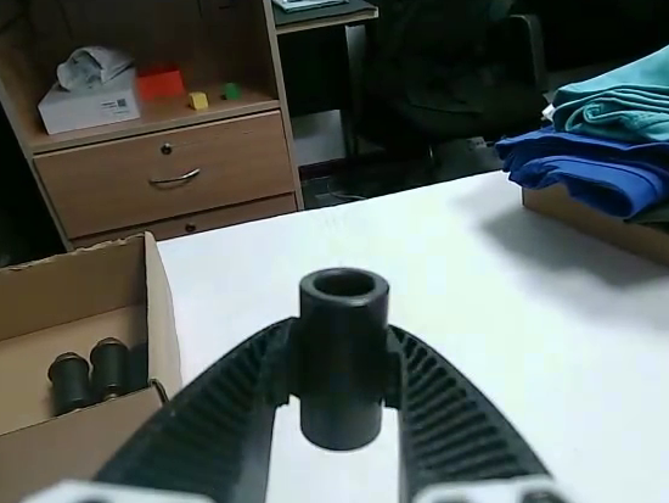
- From this vantage point, how far off is the surface at (661,420) in centimetres?
- 24.3 cm
- Who is nearer to the camera, the sleeve near (343,316) or the surface at (76,140)?
- The sleeve near (343,316)
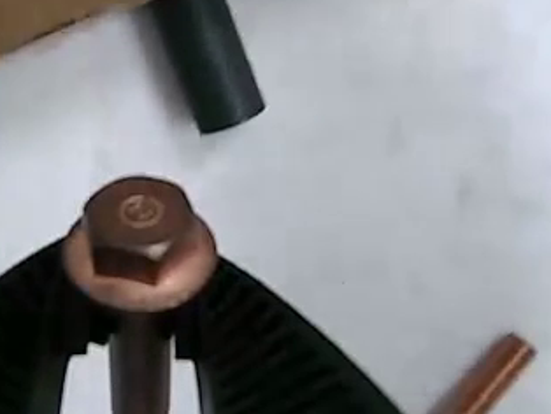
- From this vantage point, how far off is the surface at (453,413) in centimetres?
- 22.4 cm
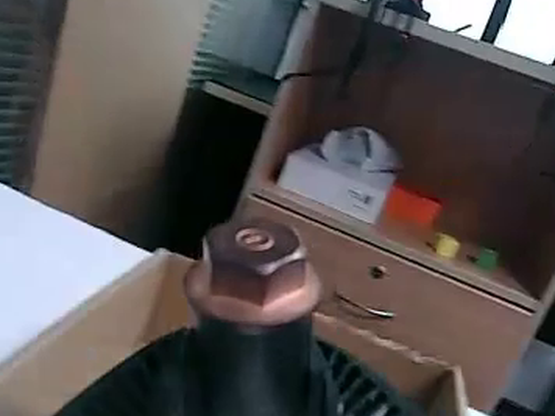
- From this vantage point, how far off is the sleeved copper bolt near (256,278) in centimetres?
- 11.1 cm
